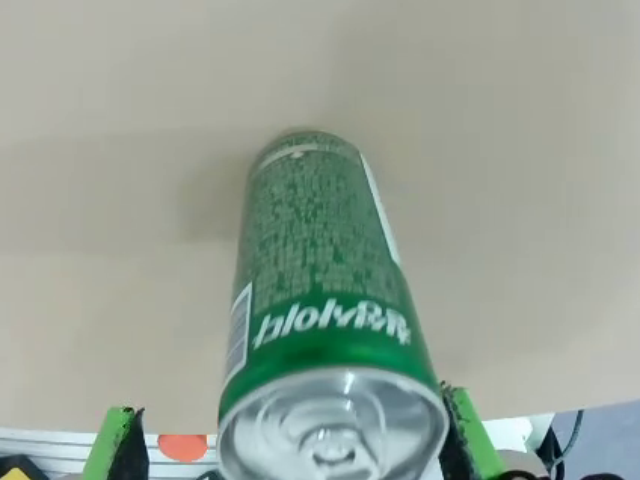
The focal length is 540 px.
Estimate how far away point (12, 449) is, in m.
0.554
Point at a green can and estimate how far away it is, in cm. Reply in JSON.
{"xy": [323, 329], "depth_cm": 11.1}
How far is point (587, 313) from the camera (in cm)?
27.5
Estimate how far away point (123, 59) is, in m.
0.194
